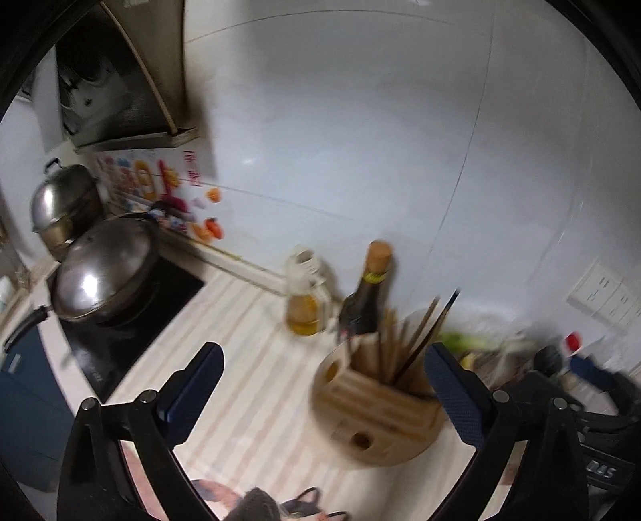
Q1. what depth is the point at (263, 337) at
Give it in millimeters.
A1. Its depth is about 467 mm.

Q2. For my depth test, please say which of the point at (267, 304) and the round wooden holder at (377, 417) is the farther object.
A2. The point at (267, 304) is further.

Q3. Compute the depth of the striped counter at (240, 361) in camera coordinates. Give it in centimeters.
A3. Its depth is about 42.6 cm.

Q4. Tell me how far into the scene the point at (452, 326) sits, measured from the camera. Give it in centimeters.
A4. It's roughly 35.4 cm from the lens.

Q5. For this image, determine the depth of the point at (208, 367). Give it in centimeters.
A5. It's roughly 9.4 cm from the lens.

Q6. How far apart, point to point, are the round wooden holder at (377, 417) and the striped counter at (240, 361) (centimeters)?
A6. About 30.9 cm.

